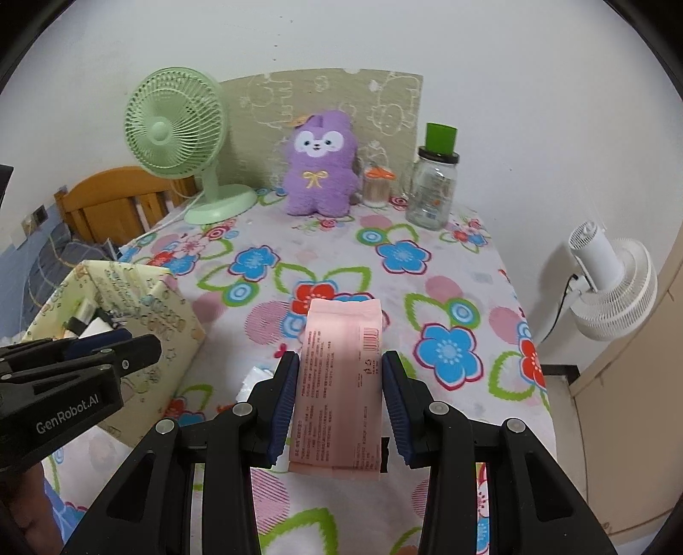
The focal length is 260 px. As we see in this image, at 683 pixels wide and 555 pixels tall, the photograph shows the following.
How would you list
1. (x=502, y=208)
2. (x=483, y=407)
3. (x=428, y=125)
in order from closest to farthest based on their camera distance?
(x=483, y=407), (x=428, y=125), (x=502, y=208)

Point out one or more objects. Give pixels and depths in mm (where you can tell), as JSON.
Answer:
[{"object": "pink soft pack", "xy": [341, 374], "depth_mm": 115}, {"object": "white pack", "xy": [255, 377]}]

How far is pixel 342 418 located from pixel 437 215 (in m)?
0.400

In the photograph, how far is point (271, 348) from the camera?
0.262 m

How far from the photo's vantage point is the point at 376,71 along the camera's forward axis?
0.376m

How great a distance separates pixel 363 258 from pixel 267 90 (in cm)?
43.3

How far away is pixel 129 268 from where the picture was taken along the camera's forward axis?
209 millimetres

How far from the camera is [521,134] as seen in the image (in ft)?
1.271

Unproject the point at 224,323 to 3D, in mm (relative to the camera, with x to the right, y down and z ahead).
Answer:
(-134, 36, 285)

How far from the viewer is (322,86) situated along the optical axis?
414mm

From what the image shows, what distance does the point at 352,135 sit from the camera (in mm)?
438

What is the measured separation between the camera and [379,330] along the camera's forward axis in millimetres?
129

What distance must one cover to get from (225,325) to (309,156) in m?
0.322

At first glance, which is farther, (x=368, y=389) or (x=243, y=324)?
(x=243, y=324)

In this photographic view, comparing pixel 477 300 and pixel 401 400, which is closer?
pixel 401 400

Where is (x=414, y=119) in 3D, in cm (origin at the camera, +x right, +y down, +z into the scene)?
(15.3, -35.1, 43.4)

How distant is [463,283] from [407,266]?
85 mm

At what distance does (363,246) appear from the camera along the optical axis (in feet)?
1.309
